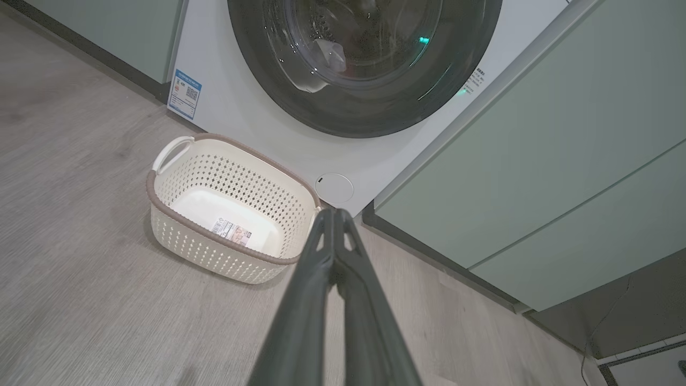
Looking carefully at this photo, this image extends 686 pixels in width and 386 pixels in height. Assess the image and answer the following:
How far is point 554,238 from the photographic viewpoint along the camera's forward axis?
30.40 inches

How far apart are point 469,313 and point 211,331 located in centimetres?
82.4

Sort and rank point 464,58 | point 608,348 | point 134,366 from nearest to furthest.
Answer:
point 134,366, point 464,58, point 608,348

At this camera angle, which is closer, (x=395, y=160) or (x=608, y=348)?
(x=395, y=160)

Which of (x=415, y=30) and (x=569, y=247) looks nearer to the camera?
(x=415, y=30)

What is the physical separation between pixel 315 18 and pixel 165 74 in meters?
0.398

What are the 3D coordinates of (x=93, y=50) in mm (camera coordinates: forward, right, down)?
(663, -661, -361)

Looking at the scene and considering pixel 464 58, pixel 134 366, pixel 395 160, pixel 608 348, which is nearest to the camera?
pixel 134 366

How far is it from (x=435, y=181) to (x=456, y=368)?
0.514 meters

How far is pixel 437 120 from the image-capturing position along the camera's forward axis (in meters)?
0.590

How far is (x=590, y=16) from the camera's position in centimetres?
43.7

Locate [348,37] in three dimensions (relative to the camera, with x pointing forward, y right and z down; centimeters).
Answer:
(54.6, 1.4, -30.9)

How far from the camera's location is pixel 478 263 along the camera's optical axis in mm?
892

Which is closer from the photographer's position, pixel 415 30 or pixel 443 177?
pixel 415 30

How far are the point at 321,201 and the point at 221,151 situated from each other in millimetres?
336

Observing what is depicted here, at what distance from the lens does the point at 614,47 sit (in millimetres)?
458

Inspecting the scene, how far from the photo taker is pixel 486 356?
80.2 cm

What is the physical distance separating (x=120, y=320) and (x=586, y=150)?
0.975 metres

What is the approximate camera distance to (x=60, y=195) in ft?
1.490

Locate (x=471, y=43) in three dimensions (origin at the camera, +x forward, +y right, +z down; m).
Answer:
(0.467, 0.234, -0.257)

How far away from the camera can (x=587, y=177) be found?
63.3 cm

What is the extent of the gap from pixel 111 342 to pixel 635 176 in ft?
3.682

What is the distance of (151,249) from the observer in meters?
0.477
